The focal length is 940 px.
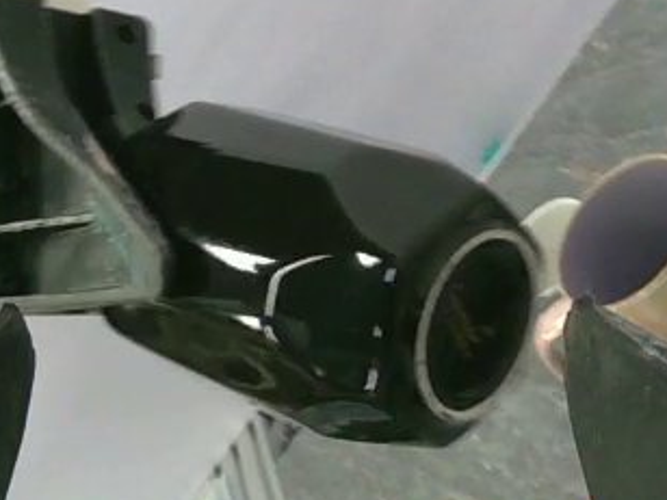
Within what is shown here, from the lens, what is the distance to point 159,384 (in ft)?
2.979

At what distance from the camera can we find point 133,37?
311 millimetres

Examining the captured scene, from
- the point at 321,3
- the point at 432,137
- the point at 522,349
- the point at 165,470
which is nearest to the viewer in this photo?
the point at 522,349

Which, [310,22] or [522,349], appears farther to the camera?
[310,22]

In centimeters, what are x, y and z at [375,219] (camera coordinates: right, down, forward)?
(0.9, -0.7, 20.9)

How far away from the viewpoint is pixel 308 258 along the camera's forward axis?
0.697 feet

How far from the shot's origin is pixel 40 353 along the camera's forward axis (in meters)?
0.862

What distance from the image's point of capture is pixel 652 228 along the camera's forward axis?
47.8 centimetres

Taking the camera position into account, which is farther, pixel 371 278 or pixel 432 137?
pixel 432 137

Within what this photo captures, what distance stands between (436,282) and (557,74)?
665mm

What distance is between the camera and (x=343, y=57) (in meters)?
0.821

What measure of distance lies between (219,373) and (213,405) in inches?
27.80

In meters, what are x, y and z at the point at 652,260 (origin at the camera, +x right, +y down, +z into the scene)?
(0.162, 0.005, 0.481)

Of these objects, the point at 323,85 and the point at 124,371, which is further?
the point at 124,371

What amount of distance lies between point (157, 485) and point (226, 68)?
43.4cm

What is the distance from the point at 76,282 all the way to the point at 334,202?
0.087m

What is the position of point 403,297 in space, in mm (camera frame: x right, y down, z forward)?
(15, 10, 202)

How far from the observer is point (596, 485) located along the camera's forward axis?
0.134 meters

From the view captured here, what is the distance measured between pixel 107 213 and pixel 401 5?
0.615 m

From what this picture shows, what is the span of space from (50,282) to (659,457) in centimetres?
19.7

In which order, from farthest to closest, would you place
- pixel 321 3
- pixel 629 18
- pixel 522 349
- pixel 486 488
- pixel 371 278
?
1. pixel 321 3
2. pixel 629 18
3. pixel 486 488
4. pixel 522 349
5. pixel 371 278

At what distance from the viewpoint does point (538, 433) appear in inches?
23.81

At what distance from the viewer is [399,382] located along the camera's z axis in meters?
0.208
